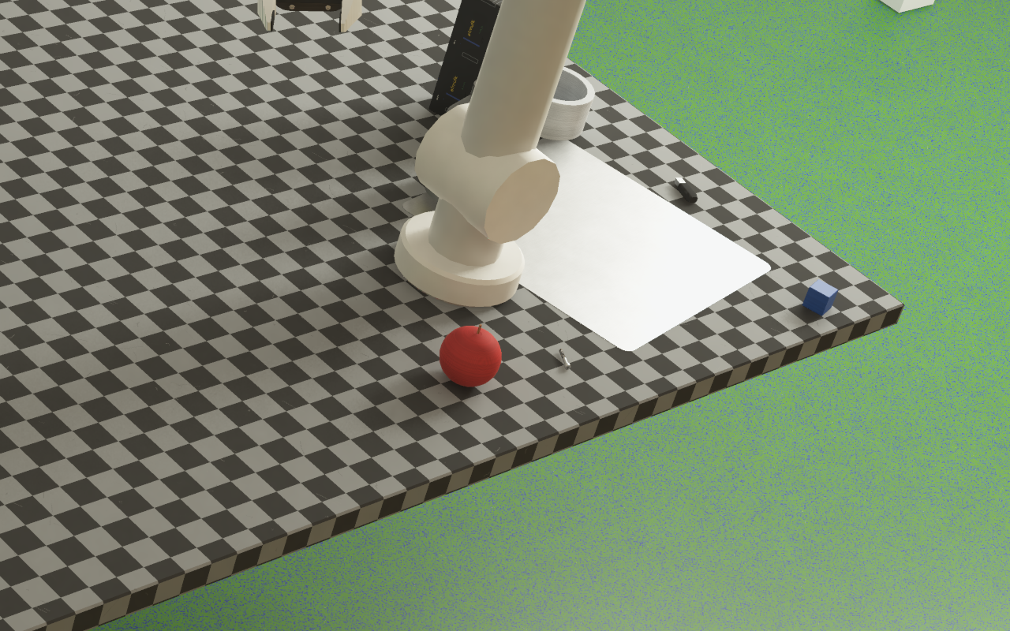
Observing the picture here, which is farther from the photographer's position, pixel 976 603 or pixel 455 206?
pixel 976 603

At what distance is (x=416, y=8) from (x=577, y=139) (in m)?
0.30

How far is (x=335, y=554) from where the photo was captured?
11.945ft

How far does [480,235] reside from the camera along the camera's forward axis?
9.707ft

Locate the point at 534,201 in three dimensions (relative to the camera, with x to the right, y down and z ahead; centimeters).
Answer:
(3.0, -11.6, 294.8)

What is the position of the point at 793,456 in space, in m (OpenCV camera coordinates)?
(0.409, 0.200, 4.116)

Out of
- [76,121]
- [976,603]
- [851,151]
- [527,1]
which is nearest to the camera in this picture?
[527,1]

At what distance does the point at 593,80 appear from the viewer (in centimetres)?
347.4

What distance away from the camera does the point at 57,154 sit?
3004 millimetres

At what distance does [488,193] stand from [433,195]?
0.25m

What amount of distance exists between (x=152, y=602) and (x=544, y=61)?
70.1 cm

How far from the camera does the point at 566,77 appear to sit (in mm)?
3369

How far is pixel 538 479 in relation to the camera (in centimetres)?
389.6

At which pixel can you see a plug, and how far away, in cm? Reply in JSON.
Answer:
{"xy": [686, 190], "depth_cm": 329.1}

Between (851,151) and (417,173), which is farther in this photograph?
(851,151)

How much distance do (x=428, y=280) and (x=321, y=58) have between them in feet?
1.53

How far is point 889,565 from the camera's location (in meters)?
3.96

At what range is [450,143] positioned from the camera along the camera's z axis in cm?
293.2
